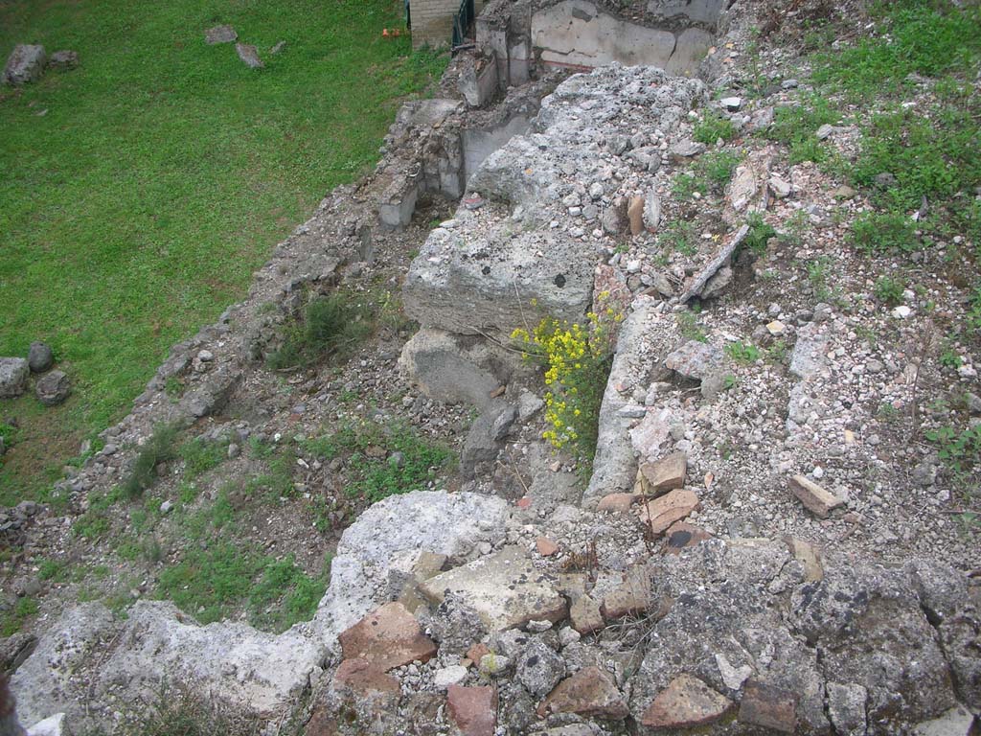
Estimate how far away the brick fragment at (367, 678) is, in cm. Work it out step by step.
Opposite edges: (337, 667), (399, 690)
Actual size ≈ 14.6 cm
Size in the image = √((399 − 337)² + (690 − 667)²) = 66 px
Focal length ≈ 990 px
Distance from the camera = focal length × actual size ÷ size in the image = 990 × 14.6 ÷ 66 = 219.0 cm
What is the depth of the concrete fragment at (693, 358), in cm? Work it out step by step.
Opposite edges: (664, 361), (723, 361)
Actual size ≈ 19.5 cm
Size in the image = 723 − 664 = 59 px
Distance from the camera = focal length × actual size ÷ size in the image = 990 × 19.5 ÷ 59 = 327.2 cm
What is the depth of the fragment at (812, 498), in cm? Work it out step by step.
Opposite edges: (788, 477), (842, 506)
Actual size ≈ 16.8 cm
Size in the image = √((842 − 788)² + (506 − 477)²) = 61 px
Distance from the camera = focal length × actual size ÷ size in the image = 990 × 16.8 ÷ 61 = 272.7 cm
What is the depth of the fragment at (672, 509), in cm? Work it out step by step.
Opposite edges: (645, 524), (694, 492)
Actual size ≈ 16.0 cm
Size in the image = √((694 − 645)² + (524 − 492)²) = 59 px
Distance from the camera = focal length × actual size ÷ size in the image = 990 × 16.0 ÷ 59 = 268.5 cm
